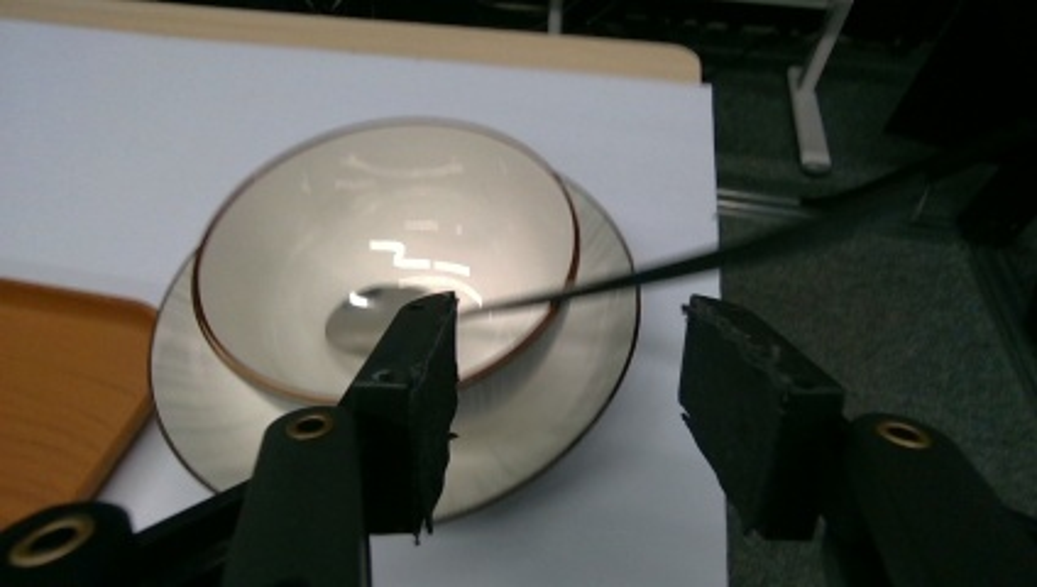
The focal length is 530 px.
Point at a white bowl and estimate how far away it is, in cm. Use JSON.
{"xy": [417, 204], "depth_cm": 20.4}
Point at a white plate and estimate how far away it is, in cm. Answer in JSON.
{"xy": [531, 409], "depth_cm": 18.3}
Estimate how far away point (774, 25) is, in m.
1.79
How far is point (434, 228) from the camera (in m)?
0.21
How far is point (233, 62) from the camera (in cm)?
37.6
